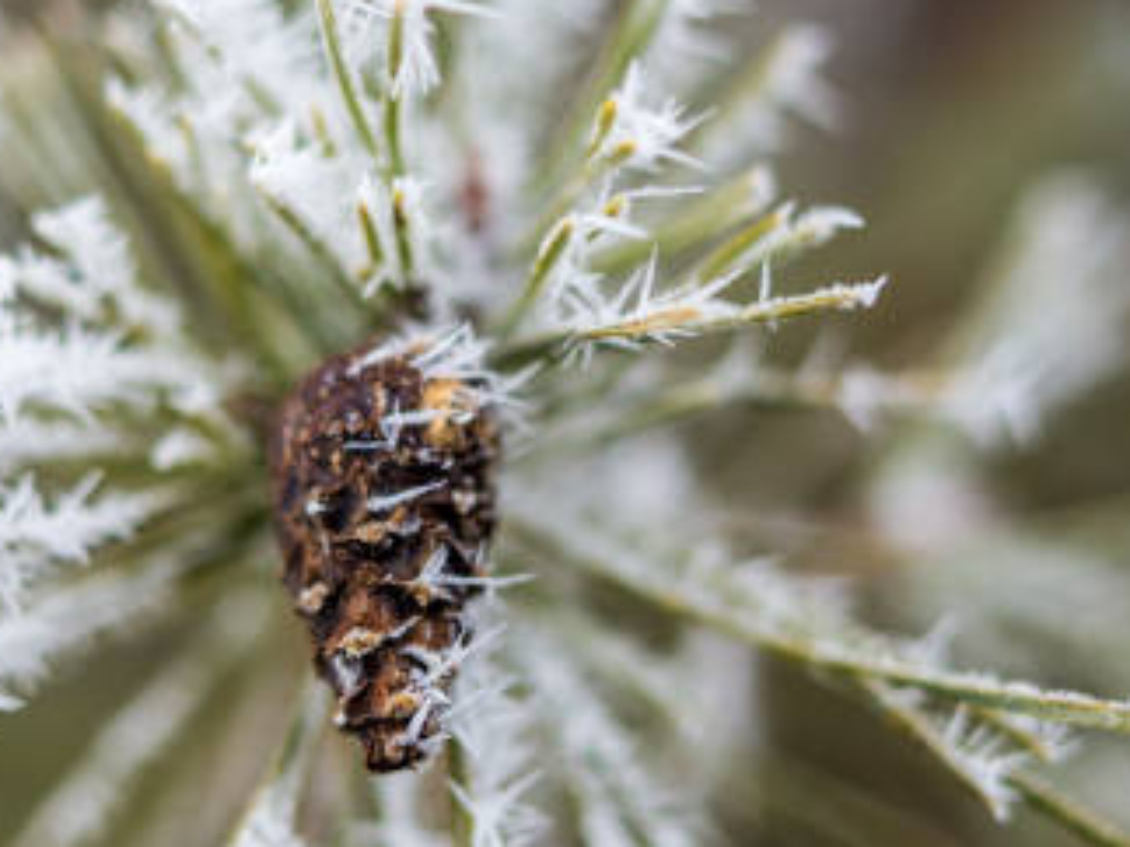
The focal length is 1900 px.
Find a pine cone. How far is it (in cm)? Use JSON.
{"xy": [386, 533], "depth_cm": 11.2}
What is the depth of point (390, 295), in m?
0.122
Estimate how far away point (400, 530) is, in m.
0.112
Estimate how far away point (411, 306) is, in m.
0.123
